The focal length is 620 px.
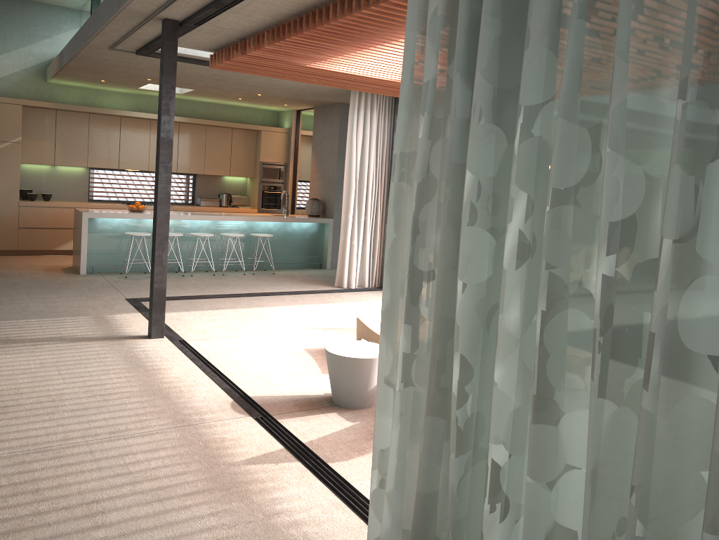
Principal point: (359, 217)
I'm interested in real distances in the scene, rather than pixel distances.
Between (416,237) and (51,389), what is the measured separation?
342 centimetres

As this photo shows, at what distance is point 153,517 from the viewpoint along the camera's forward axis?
284 centimetres

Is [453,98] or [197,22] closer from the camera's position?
[453,98]

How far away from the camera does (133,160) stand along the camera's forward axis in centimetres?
1133

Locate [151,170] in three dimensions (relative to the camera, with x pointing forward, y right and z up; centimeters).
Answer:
(1152, -386, 88)

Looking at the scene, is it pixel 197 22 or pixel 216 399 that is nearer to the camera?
pixel 216 399

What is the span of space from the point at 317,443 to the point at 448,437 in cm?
200

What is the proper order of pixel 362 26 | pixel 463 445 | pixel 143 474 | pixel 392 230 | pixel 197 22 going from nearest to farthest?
pixel 463 445 < pixel 392 230 < pixel 143 474 < pixel 362 26 < pixel 197 22

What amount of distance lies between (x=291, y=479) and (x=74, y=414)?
5.28ft

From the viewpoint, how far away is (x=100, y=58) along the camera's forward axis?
795 centimetres

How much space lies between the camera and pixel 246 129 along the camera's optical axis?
12438 mm

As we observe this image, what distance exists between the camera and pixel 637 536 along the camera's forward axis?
53.9 inches

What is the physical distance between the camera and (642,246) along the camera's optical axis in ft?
4.82

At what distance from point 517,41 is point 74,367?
4390 mm

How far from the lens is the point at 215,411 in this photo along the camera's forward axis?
414 cm

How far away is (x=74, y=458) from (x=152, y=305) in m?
2.50

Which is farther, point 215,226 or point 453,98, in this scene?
point 215,226

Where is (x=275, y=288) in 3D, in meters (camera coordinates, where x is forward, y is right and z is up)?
(8.81, -1.19, -1.00)

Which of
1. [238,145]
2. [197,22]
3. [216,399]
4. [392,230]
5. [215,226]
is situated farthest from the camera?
[238,145]

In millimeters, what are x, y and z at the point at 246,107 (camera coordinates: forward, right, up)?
(12652, -2298, 2253)

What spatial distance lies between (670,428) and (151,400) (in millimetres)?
3676

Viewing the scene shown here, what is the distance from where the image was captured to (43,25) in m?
10.7

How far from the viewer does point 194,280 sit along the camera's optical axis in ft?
29.8
